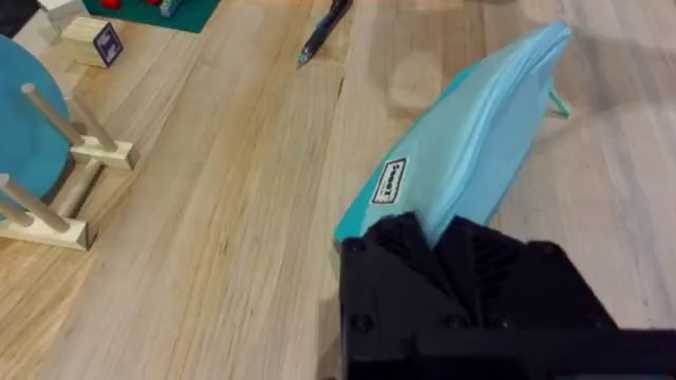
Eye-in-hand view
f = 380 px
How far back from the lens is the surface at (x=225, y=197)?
28.4 centimetres

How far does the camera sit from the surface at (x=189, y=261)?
25.8 centimetres

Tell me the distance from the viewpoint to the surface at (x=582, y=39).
39.7 centimetres

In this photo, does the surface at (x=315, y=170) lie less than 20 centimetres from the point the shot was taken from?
no

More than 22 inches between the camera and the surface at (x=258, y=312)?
no

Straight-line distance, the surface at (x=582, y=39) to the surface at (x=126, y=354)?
48.6 centimetres

